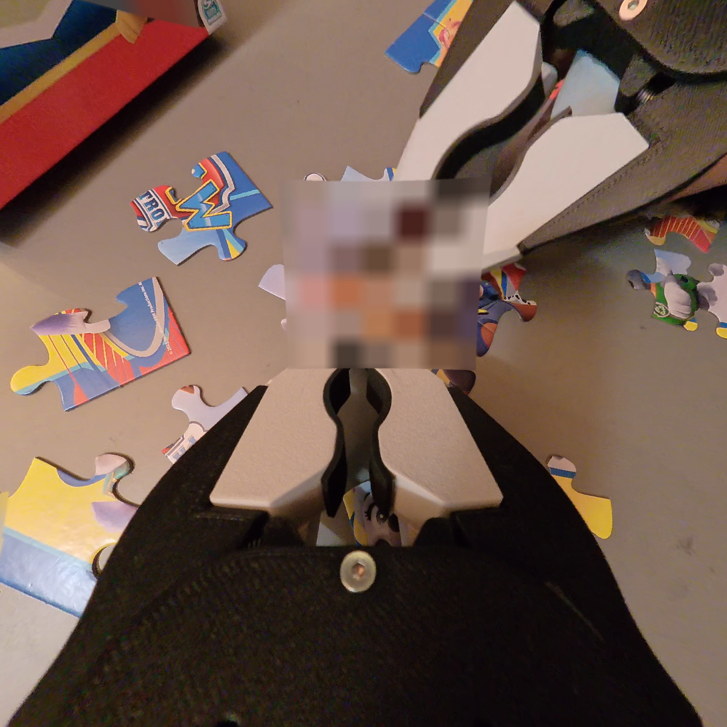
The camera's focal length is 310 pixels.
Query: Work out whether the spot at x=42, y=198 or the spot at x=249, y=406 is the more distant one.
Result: the spot at x=42, y=198
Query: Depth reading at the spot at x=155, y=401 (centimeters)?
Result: 14 cm
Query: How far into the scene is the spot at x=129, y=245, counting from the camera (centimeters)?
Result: 15 cm
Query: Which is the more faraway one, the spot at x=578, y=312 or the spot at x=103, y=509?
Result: the spot at x=578, y=312
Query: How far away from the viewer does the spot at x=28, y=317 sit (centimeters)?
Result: 14 cm
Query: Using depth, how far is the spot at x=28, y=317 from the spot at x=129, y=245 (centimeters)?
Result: 5 cm
